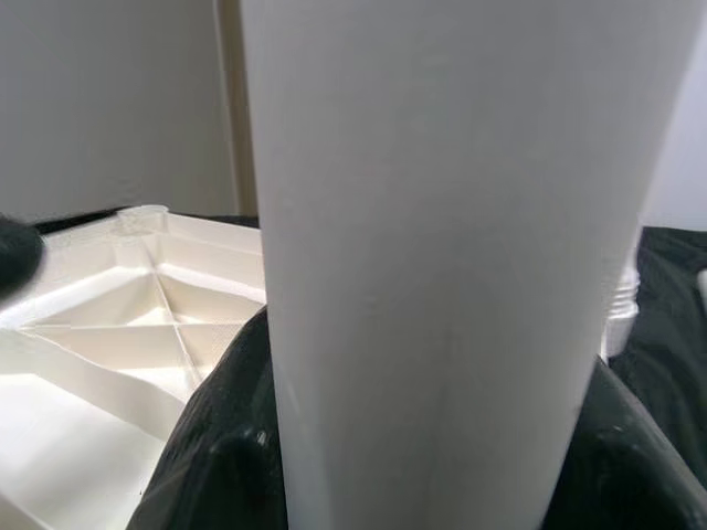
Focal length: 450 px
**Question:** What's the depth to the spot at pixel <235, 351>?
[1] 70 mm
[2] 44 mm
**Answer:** 1

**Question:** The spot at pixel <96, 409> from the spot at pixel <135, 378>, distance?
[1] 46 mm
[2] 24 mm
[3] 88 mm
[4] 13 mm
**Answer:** 2

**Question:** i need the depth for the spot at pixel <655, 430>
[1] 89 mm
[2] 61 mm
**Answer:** 2

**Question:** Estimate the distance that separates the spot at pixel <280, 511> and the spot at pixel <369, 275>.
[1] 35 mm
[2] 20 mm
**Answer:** 1

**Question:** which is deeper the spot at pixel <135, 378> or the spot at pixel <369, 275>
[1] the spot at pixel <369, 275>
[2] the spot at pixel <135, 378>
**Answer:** 2

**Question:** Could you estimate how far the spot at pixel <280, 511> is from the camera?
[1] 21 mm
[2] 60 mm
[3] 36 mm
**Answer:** 2

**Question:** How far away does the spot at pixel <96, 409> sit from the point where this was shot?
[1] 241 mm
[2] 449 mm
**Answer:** 1

